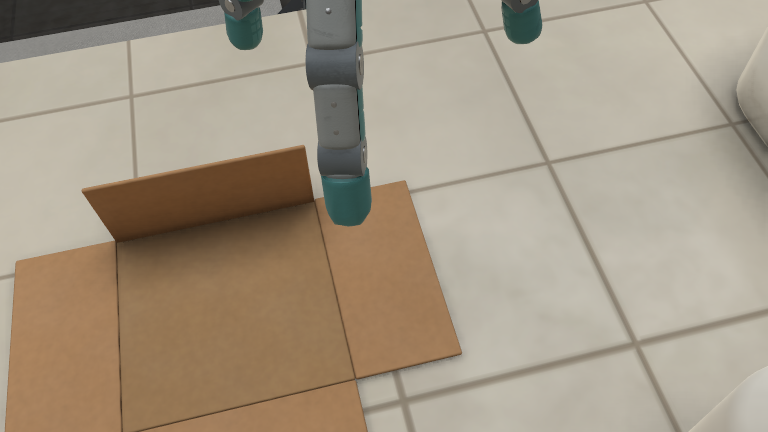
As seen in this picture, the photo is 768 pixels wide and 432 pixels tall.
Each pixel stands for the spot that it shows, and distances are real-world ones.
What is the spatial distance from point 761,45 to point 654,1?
133 millimetres

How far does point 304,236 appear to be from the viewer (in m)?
0.485

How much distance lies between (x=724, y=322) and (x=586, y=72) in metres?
0.231

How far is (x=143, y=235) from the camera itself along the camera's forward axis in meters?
0.485

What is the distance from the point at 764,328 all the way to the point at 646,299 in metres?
0.073

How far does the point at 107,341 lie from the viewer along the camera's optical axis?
443mm

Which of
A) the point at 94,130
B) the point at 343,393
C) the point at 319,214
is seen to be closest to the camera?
the point at 343,393

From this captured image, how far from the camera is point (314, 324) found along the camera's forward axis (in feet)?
1.465

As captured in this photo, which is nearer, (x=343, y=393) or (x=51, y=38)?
(x=343, y=393)

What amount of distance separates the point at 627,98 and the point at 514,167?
4.65 inches

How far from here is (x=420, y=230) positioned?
48.5 centimetres

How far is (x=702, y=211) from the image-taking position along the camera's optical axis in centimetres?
49.3

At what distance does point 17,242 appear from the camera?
0.490 metres

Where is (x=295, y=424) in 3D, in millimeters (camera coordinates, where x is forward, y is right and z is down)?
(411, -52, 122)

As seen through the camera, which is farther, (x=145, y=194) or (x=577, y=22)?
(x=577, y=22)

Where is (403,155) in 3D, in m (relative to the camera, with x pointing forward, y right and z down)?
(0.527, 0.015, -0.046)

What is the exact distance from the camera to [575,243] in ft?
1.576

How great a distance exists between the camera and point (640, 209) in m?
0.495

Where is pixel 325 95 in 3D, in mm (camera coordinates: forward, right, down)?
(244, -20, -42)

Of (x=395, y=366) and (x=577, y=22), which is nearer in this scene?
(x=395, y=366)

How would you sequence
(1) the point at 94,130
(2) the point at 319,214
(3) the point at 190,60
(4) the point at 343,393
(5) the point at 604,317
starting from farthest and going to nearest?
(3) the point at 190,60 > (1) the point at 94,130 > (2) the point at 319,214 > (5) the point at 604,317 > (4) the point at 343,393

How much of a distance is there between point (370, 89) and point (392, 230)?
0.458ft

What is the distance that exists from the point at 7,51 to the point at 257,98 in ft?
5.402
